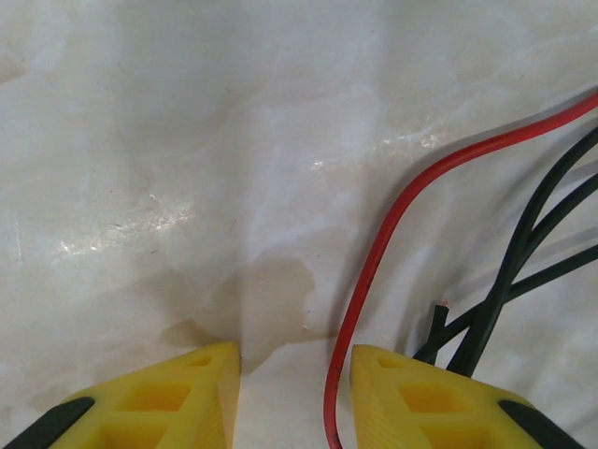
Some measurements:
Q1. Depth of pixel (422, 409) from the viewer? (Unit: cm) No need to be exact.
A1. 7 centimetres

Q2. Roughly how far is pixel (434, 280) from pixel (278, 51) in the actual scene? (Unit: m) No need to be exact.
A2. 0.07 metres

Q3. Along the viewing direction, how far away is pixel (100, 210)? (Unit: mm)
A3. 83 millimetres

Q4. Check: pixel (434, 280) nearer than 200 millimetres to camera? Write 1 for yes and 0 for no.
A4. 1

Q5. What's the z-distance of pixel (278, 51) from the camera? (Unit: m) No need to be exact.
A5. 0.08 metres

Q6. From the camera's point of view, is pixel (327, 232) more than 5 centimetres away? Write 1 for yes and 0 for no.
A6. 1

